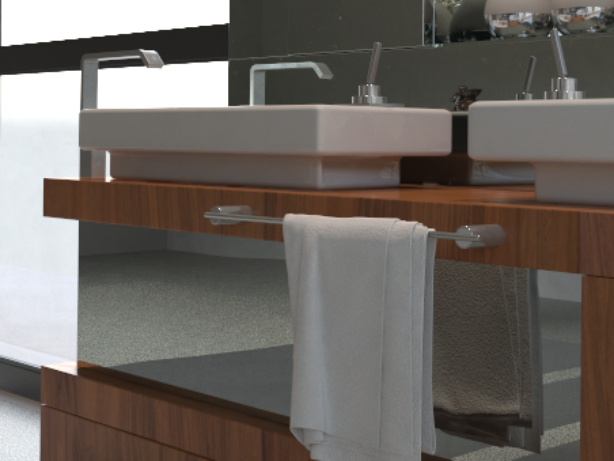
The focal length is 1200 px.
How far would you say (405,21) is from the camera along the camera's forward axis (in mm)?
2388

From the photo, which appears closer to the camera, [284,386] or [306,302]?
[306,302]

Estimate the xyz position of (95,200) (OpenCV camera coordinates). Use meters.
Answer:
(-0.43, -0.06, 2.42)

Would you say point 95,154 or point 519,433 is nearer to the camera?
point 519,433

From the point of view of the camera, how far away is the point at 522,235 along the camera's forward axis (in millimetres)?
1661

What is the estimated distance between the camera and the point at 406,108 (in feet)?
7.16

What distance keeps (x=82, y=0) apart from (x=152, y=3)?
0.51 meters

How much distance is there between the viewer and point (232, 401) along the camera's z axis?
7.22 ft

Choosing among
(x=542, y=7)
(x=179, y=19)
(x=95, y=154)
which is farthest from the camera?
(x=179, y=19)

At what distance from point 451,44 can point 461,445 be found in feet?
2.82

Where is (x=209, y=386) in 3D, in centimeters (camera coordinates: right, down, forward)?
(-18, 29, 225)

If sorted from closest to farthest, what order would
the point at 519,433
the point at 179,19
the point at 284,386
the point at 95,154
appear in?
the point at 519,433 → the point at 284,386 → the point at 95,154 → the point at 179,19

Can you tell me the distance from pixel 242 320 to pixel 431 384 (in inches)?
21.7

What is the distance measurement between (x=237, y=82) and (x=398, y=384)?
1.26m

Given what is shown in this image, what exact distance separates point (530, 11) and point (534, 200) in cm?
54

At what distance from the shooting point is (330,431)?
5.96ft

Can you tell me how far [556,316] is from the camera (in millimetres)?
1688

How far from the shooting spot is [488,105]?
1768 mm

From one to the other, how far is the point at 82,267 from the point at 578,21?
1.13m

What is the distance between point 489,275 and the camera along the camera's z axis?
1.77m

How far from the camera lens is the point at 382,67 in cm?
246

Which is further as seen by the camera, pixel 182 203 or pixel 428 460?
pixel 182 203

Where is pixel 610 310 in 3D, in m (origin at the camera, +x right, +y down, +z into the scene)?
(0.39, 0.10, 1.57)
